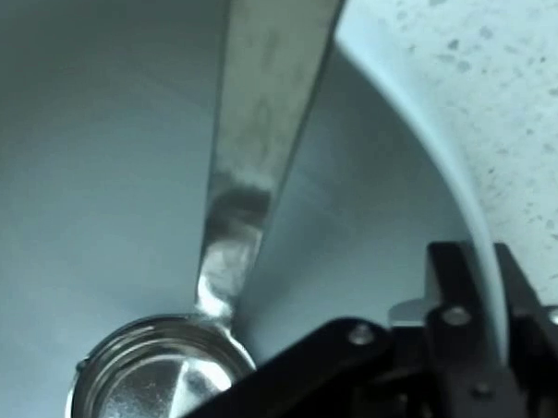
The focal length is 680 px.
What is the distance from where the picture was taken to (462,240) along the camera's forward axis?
6.68 inches

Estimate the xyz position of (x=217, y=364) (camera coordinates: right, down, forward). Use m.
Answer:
(-0.019, 0.049, 0.215)

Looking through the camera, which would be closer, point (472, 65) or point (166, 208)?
point (472, 65)

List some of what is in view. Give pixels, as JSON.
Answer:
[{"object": "steel serving spoon", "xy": [268, 55]}]

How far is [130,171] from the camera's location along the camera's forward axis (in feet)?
0.660

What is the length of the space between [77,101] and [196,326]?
7.8 centimetres

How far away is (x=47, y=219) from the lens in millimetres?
213

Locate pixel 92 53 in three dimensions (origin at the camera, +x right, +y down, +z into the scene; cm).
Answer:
(-4.7, -4.0, 17.8)

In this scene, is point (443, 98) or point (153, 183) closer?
point (443, 98)

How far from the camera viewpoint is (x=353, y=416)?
0.399 feet

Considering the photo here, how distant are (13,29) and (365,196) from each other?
98 millimetres

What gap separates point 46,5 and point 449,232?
0.113 m

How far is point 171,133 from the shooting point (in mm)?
191

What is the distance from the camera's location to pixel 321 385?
10.5cm

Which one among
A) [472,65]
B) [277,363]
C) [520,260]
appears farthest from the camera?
[520,260]

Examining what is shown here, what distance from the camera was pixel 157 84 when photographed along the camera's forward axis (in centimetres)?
18.0

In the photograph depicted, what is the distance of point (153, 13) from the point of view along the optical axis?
6.44 inches

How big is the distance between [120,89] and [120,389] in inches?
3.57
